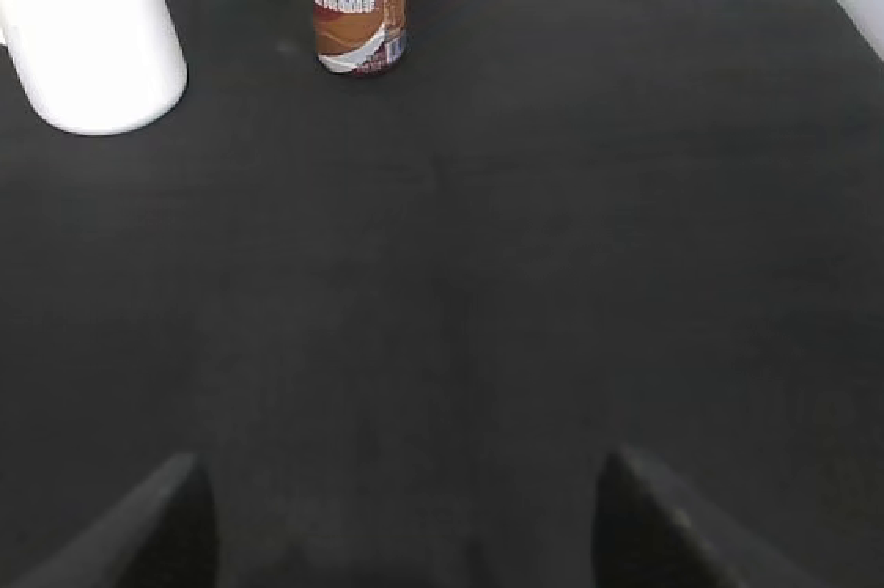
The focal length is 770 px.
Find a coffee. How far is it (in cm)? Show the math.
Pixel: (359, 32)
Opposite edges: (315, 37), (406, 37)
Apparent size = 406 - 315 = 91 px
Real size: about 4.8 cm
Depth = focal length * real size / apparent size = 770 * 4.8 / 91 = 40.6 cm
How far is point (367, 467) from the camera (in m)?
0.268
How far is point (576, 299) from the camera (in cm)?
31.6
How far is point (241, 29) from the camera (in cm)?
45.4
